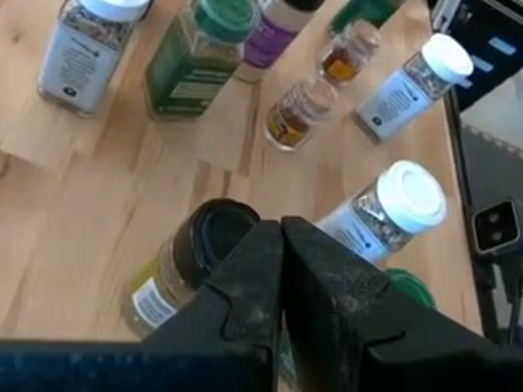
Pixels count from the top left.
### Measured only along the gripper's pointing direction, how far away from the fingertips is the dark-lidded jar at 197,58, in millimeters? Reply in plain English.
Ignoring sideways offset, the dark-lidded jar at 197,58 is ahead of the fingertips along the gripper's pointing direction by 245 millimeters.

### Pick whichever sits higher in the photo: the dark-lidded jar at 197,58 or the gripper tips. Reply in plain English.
In the photo, the dark-lidded jar at 197,58 appears higher than the gripper tips.

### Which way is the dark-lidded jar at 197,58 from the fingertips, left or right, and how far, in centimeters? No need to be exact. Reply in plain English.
To be in line with the dark-lidded jar at 197,58, the fingertips should slide 3 centimeters to the left.

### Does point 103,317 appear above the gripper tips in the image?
No.

